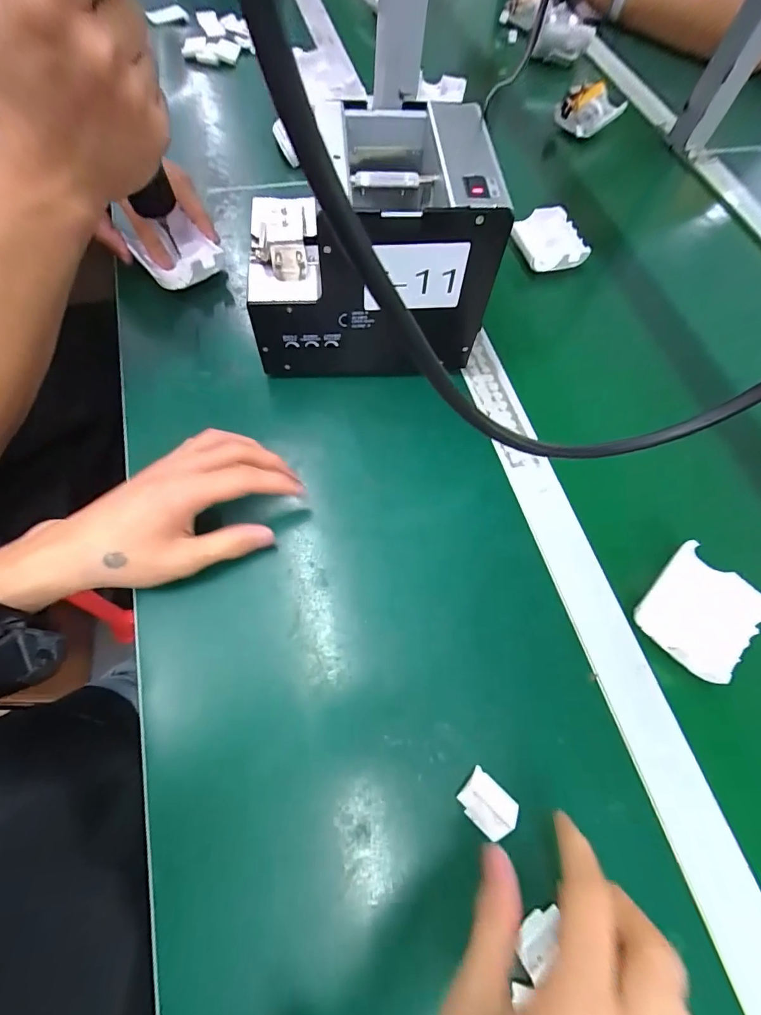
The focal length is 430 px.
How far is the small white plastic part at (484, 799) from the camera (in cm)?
26.2
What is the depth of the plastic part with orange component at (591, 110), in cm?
59.1
